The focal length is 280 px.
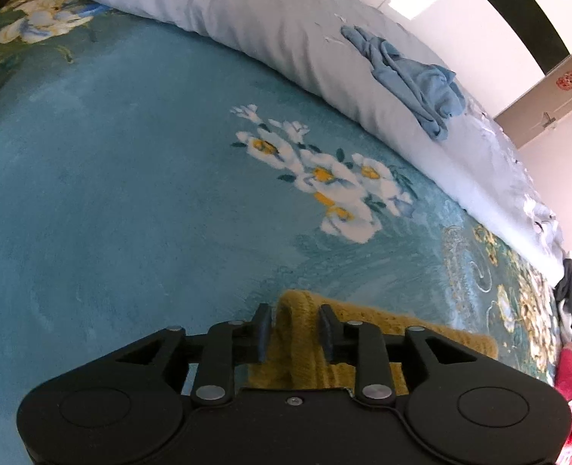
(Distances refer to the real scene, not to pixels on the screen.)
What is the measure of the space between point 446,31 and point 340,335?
1754mm

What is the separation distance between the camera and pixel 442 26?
1.071m

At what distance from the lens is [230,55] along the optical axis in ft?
0.998

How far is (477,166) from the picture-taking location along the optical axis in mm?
446

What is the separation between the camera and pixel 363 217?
290 millimetres

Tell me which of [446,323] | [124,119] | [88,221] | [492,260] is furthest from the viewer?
[492,260]

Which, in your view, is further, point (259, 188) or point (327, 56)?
point (327, 56)

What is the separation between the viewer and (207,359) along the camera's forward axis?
0.073 metres

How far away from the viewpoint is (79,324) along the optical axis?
124 mm

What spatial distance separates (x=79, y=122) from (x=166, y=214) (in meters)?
0.109

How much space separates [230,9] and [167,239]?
292 millimetres

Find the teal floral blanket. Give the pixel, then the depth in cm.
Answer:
(139, 199), 17.6 cm

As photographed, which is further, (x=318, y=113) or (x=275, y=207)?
(x=318, y=113)

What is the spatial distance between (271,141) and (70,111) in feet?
0.643

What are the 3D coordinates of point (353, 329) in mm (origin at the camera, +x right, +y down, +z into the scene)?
(25, 36, 98)

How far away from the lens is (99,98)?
18.2cm

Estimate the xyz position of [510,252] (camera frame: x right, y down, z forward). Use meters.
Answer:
(0.489, 0.040, 0.477)

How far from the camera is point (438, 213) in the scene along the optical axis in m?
0.370
